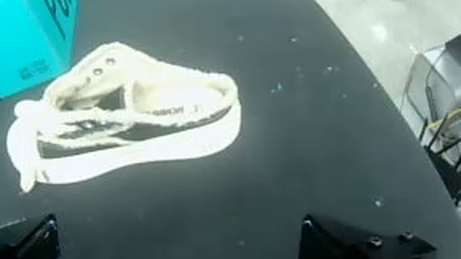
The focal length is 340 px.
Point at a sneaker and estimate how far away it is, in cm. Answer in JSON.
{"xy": [126, 107], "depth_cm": 29.9}
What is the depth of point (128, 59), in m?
0.327
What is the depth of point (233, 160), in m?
0.325
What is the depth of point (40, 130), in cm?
31.5
